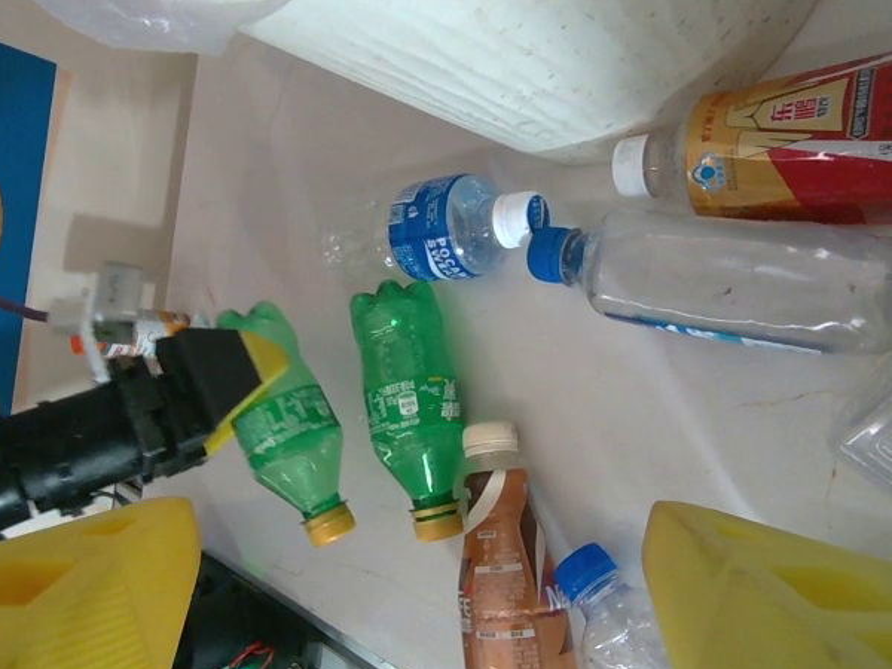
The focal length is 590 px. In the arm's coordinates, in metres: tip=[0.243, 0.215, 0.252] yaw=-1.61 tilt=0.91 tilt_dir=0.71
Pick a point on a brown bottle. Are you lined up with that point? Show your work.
Brown bottle: pixel (516, 631)
Spot straight below the gripper: (758, 453)
Gap right in the image: about -0.102 m
Gap up in the image: about -0.089 m
Image right, in the arm's axes = (cos(yaw), sin(yaw)) = (cos(-1.61), sin(-1.61)) = (-0.039, -0.999)
Image up, in the arm's axes = (-sin(yaw), cos(yaw)) = (0.999, -0.039)
Move = gap right * image right + gap up * image up = -0.102 * (-0.039, -0.999) + (-0.089) * (0.999, -0.039) = (-0.085, 0.105) m
Target = tip + move = (0.243, 0.215) + (-0.085, 0.105) = (0.158, 0.320) m
Length of the move = sqrt((-0.085)^2 + 0.105^2) = 0.135 m
Lined up (within 0.02 m)? 0.135 >= 0.02, so no
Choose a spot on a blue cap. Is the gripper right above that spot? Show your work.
Blue cap: pixel (589, 564)
Spot straight below the gripper: (758, 453)
Gap right in the image: about -0.074 m
Gap up in the image: about -0.057 m
Image right, in the arm's axes = (cos(yaw), sin(yaw)) = (cos(-1.61), sin(-1.61)) = (-0.039, -0.999)
Image up, in the arm's axes = (-sin(yaw), cos(yaw)) = (0.999, -0.039)
Move = gap right * image right + gap up * image up = -0.074 * (-0.039, -0.999) + (-0.057) * (0.999, -0.039) = (-0.054, 0.076) m
Target = tip + move = (0.243, 0.215) + (-0.054, 0.076) = (0.189, 0.291) m
Length of the move = sqrt((-0.054)^2 + 0.076^2) = 0.093 m
Lined up (within 0.02 m)? 0.093 >= 0.02, so no
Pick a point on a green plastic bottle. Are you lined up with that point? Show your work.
Green plastic bottle: pixel (289, 431)
Spot straight below the gripper: (758, 453)
Gap right in the image: about -0.225 m
Gap up in the image: about 0.005 m
Image right, in the arm's axes = (cos(yaw), sin(yaw)) = (cos(-1.61), sin(-1.61)) = (-0.039, -0.999)
Image up, in the arm's axes = (-sin(yaw), cos(yaw)) = (0.999, -0.039)
Move = gap right * image right + gap up * image up = -0.225 * (-0.039, -0.999) + 0.005 * (0.999, -0.039) = (0.014, 0.225) m
Target = tip + move = (0.243, 0.215) + (0.014, 0.225) = (0.257, 0.440) m
Length of the move = sqrt(0.014^2 + 0.225^2) = 0.225 m
Lined up (within 0.02 m)? 0.225 >= 0.02, so no
